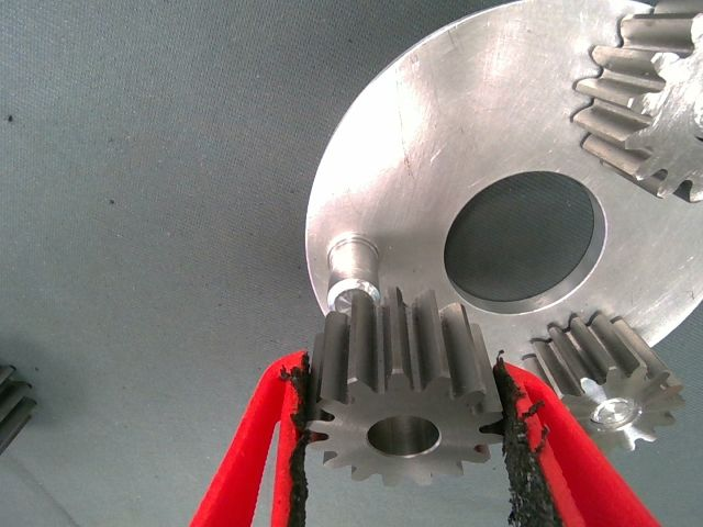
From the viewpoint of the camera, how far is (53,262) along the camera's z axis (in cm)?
14.4

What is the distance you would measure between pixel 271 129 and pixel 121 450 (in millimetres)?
165

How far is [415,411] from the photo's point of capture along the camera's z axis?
0.270 feet

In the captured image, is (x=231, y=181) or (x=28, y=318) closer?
(x=231, y=181)

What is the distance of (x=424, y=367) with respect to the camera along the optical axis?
81 millimetres

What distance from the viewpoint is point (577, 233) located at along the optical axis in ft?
0.469

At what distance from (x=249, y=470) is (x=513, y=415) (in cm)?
4.8

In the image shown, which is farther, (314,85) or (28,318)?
(28,318)

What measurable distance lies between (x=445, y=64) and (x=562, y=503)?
100mm

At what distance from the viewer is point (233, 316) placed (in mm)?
158

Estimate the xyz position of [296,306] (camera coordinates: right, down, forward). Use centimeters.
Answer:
(-2.3, 1.3, 15.6)

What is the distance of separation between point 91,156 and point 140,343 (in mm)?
72

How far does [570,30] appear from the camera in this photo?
10.6 centimetres

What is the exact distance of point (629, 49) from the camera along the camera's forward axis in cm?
9.4

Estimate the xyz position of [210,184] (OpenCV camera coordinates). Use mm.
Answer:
(-46, -26, 132)

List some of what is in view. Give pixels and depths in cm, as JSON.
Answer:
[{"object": "bare short silver peg", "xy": [354, 276], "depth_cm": 11.7}, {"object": "small silver fine-toothed spur gear", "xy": [400, 401], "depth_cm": 8.1}]

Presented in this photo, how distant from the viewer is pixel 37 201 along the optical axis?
133 mm

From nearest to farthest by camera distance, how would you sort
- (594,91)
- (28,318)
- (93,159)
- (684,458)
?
1. (594,91)
2. (93,159)
3. (28,318)
4. (684,458)
